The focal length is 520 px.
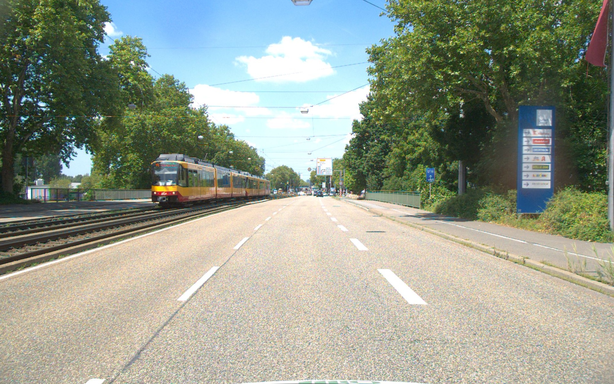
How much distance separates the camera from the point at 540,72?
22.1m

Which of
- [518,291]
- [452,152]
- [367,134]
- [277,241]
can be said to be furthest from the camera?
[367,134]

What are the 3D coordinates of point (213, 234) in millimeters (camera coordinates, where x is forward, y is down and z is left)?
(16517, 1382, 3159)

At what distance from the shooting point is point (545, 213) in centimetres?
1919

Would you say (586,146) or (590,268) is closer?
(590,268)

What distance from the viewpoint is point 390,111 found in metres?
23.1

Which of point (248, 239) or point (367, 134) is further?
point (367, 134)

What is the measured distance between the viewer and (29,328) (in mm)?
5416

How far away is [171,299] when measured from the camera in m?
6.89

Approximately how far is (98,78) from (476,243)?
1369 inches

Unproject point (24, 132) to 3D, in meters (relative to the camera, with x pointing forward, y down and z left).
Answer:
(41.48, -4.32, 23.08)

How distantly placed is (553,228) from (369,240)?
6820 millimetres

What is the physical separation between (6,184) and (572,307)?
1663 inches

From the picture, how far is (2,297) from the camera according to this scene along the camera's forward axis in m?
6.75

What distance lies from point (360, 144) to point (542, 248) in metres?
65.2

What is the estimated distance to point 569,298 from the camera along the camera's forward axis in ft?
24.7

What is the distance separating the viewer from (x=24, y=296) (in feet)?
22.7

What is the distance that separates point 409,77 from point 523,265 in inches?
485

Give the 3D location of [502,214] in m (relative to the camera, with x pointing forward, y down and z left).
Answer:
(21.97, 1.06, -8.11)

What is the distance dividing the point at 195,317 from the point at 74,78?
3534 centimetres

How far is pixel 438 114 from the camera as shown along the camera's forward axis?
29.8 m

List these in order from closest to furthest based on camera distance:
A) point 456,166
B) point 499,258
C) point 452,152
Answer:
point 499,258 → point 452,152 → point 456,166

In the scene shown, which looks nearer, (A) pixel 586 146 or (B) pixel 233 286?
(B) pixel 233 286
